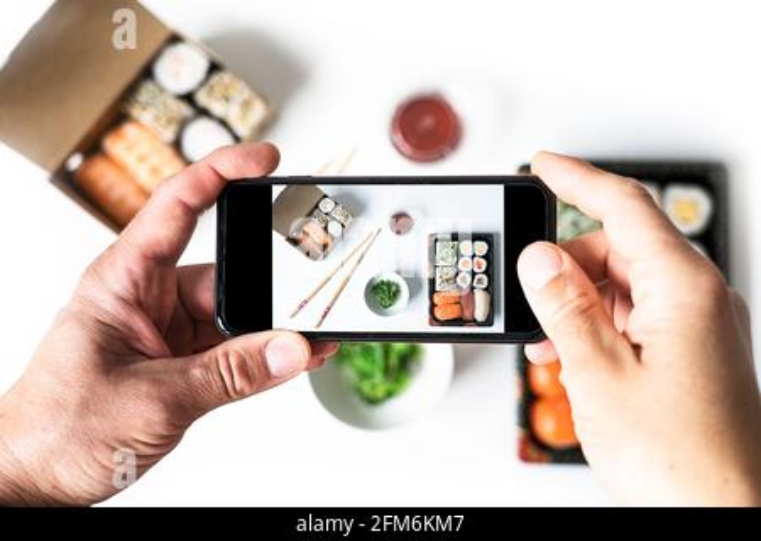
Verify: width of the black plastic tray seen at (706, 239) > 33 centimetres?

no

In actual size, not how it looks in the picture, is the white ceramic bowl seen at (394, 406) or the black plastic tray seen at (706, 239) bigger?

the black plastic tray

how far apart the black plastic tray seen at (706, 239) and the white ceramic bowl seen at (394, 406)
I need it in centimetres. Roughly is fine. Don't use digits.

twenty-one centimetres

